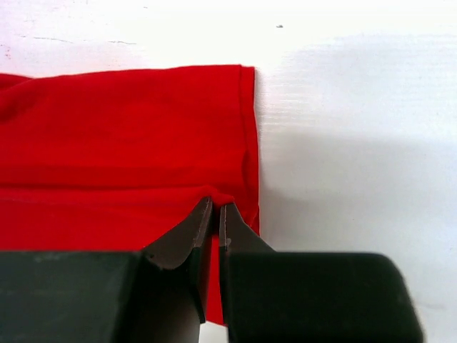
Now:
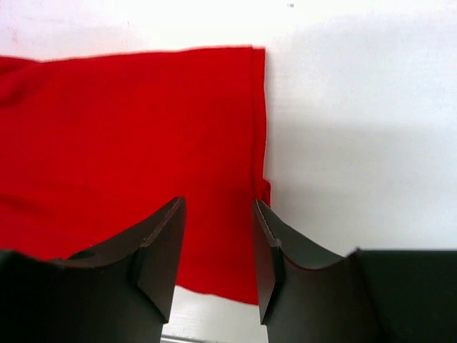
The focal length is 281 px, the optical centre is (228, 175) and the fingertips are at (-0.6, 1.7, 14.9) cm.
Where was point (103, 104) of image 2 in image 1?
[93, 120]
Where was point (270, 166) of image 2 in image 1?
[263, 175]
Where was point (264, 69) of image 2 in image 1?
[254, 87]
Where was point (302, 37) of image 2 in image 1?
[292, 57]
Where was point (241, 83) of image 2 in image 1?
[230, 100]
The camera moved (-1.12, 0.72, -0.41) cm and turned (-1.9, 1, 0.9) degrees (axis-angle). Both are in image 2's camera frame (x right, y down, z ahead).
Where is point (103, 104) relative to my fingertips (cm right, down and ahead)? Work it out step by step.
Match in image 1: (93, 120)
Lens distortion: small
Corrected for the turn = (93, 120) rotated by (1.9, -1, -0.9) degrees = (85, 112)
Shift in x = 85 − 103 = -18 px
Pixels from centre = 85 − 228 = -143 px
Depth = (focal length × move right − pixels from centre × move ahead) / shift = (281 × (-1.12) − (-143) × (-0.41)) / (-18) = (-314.72 − 58.63) / (-18) = -373.35 / (-18) = 20.7 cm
Right of the camera = (x − centre x) × depth / focal length = (103 − 228) × 20.7 / 281 = -9.2 cm
Down from the camera = (y − centre y) × depth / focal length = (104 − 175) × 20.7 / 281 = -5.2 cm
Offset = (right, down, depth) − fingertips = (-9.2, -5.2, 20.7) − (-0.6, 1.7, 14.9) = (-8.6, -6.9, 5.8) cm
Between the fingers? no
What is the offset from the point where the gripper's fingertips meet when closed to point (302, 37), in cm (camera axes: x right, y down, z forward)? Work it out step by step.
Match in image 1: (292, 57)
Lens distortion: small
Corrected for the turn = (292, 57) rotated by (1.9, -1, -0.9) degrees = (286, 45)
Shift in x = 286 − 302 = -16 px
Pixels from centre = 286 − 228 = 58 px
Depth = (focal length × move right − pixels from centre × move ahead) / shift = (281 × (-1.12) − 58 × (-0.41)) / (-16) = (-314.72 − (-23.78)) / (-16) = -290.94 / (-16) = 18.2 cm
Right of the camera ≈ 4.8 cm
Down from the camera ≈ -9.1 cm
Offset = (right, down, depth) − fingertips = (4.8, -9.1, 18.2) − (-0.6, 1.7, 14.9) = (5.4, -10.8, 3.3) cm
Between the fingers? no
